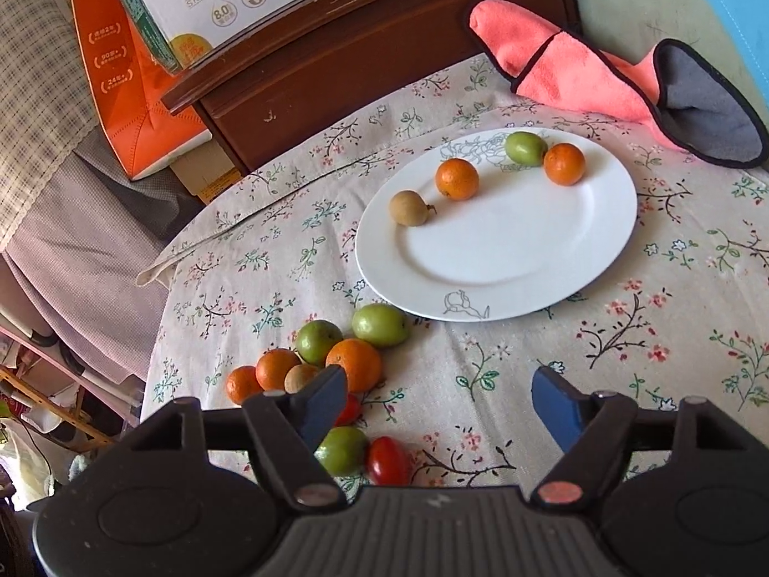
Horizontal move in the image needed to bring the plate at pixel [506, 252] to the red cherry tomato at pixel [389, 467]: left.
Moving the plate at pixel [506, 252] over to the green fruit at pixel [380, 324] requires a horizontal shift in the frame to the left.
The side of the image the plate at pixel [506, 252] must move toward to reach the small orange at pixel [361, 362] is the left.
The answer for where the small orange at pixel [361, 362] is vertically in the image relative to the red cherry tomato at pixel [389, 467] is up.
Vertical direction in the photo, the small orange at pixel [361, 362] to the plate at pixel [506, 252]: up.
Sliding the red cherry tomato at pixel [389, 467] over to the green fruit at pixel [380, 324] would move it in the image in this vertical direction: up.
